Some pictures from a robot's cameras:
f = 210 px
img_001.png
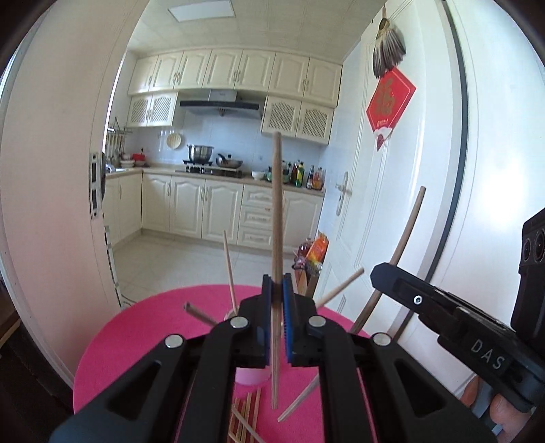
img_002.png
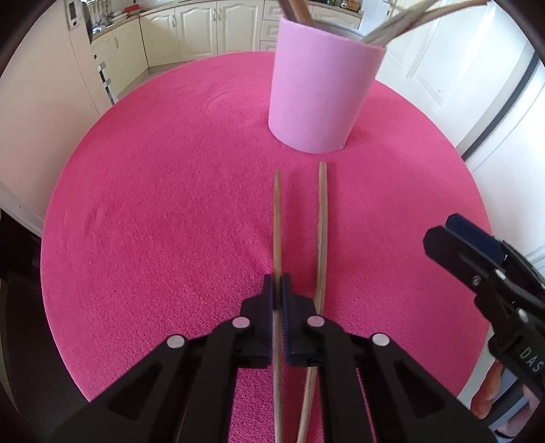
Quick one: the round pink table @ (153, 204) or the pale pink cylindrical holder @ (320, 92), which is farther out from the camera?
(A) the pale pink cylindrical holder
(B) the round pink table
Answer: B
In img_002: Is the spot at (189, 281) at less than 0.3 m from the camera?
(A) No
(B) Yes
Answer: B
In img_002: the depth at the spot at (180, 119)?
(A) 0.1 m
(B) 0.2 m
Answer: B
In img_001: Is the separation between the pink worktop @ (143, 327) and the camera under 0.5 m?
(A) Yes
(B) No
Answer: A
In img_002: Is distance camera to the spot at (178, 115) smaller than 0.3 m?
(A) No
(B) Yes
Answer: B
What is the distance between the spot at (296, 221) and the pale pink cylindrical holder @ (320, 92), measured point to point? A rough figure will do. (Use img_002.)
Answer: 0.1 m
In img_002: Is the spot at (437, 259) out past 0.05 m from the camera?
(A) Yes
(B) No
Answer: A
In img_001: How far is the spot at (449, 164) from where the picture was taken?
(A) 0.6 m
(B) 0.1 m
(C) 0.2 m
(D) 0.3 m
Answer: D
